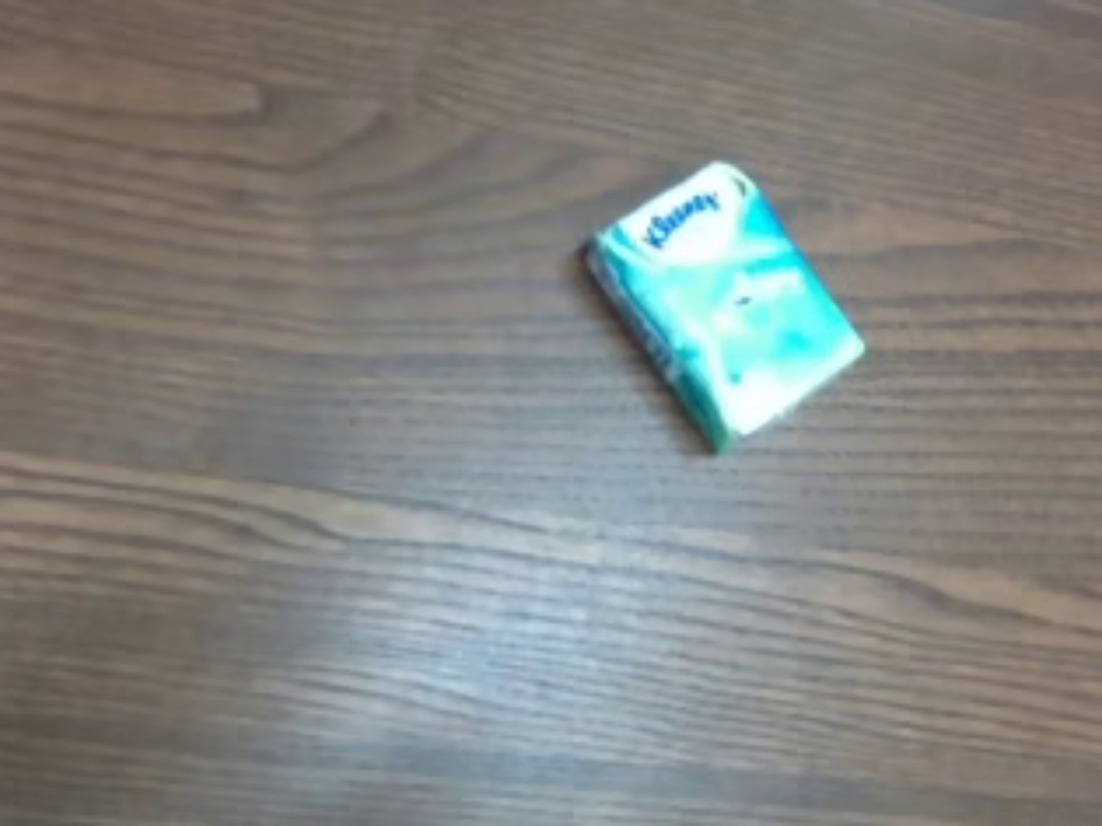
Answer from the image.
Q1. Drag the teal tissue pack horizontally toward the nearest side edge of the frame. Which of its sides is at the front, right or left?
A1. Right

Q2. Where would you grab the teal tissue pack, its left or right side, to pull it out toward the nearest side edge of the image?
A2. Right

